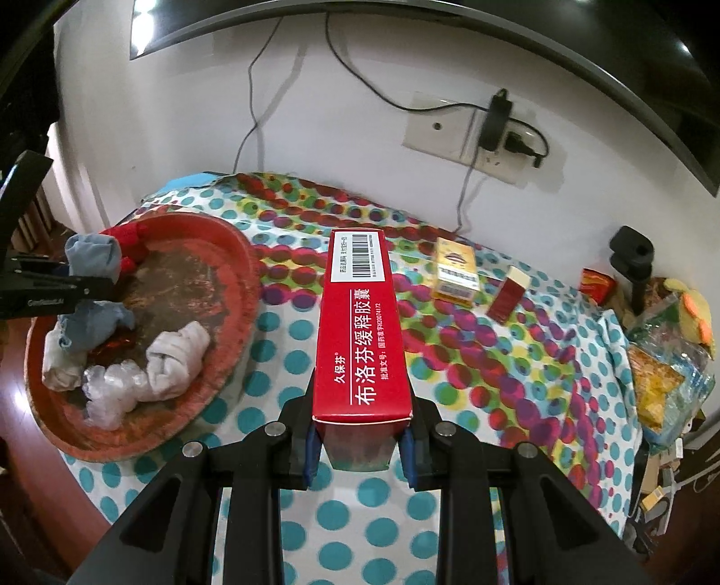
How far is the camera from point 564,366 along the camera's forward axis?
0.254 metres

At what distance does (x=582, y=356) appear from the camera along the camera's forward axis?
281 millimetres

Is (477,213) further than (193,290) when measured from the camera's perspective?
Yes

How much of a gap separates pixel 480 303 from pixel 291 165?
36.8 centimetres

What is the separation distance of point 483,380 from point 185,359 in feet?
0.887

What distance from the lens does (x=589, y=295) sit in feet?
1.216

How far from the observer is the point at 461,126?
0.290 metres

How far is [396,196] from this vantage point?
15.92 inches

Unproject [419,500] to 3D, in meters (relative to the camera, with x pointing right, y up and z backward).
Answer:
(0.046, -0.149, -0.170)

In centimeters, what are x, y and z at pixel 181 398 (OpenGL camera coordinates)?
(-15.4, -8.0, -19.4)

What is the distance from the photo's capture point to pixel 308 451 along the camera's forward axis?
0.240 feet

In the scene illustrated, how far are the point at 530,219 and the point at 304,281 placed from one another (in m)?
0.340

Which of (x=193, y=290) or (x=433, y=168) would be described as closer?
(x=193, y=290)

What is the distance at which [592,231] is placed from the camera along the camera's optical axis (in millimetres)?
308

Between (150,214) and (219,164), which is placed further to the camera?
(219,164)

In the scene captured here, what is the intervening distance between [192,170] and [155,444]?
57.3 cm

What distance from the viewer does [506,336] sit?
288mm

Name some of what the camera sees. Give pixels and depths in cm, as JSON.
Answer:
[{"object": "dotted tablecloth", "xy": [360, 518], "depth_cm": 15.8}, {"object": "long red cardboard medicine box", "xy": [362, 333], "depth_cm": 9.7}]
